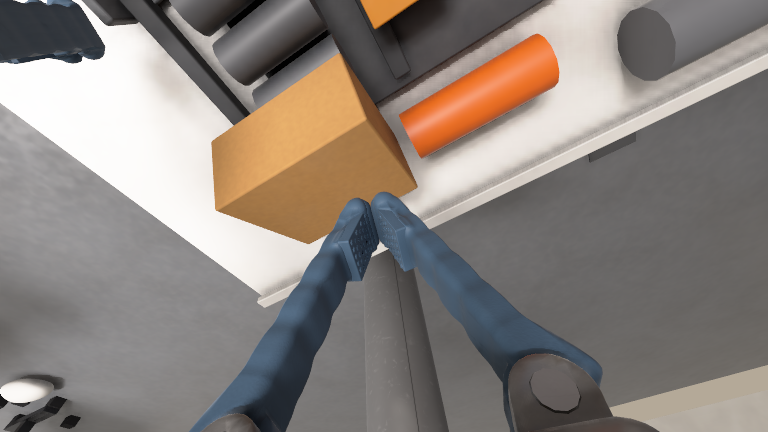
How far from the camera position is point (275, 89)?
0.23 metres

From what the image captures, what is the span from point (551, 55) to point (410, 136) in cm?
12.6

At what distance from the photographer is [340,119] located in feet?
0.62

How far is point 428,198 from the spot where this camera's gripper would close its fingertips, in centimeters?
19.0

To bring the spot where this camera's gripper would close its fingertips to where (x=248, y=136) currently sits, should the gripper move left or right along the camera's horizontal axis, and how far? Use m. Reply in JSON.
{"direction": "left", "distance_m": 0.098}

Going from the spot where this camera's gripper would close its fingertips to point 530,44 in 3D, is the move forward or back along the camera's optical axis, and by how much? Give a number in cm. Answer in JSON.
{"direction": "forward", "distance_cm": 5.9}

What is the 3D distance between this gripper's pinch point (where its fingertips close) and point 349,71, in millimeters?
110

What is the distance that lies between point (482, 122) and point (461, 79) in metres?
0.04

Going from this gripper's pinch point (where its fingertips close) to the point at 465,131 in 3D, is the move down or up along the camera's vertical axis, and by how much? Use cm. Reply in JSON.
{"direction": "up", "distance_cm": 7.8}

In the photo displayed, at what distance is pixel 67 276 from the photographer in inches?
54.19

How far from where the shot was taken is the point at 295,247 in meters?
0.39

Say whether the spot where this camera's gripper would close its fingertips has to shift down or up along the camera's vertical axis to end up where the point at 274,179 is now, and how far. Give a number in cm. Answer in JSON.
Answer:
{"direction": "up", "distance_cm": 2.6}

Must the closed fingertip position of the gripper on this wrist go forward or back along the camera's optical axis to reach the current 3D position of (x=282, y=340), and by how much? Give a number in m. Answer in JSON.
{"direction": "back", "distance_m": 0.083}

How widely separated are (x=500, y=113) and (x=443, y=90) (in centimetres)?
5.4

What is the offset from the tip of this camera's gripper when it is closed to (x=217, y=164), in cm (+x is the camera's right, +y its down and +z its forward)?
(-12.4, -4.1, 5.0)

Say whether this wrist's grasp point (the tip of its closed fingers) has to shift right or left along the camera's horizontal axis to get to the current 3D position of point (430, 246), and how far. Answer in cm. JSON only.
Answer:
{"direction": "right", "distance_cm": 2.5}

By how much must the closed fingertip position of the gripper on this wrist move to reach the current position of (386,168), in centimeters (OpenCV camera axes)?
(0.8, -3.9, 5.5)

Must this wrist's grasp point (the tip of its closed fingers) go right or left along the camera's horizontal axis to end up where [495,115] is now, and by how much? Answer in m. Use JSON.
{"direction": "right", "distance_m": 0.104}

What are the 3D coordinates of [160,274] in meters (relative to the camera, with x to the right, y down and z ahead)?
(-1.087, 0.284, 1.413)

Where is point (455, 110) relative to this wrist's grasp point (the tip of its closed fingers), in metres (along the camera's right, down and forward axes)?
(0.067, -0.092, 0.073)
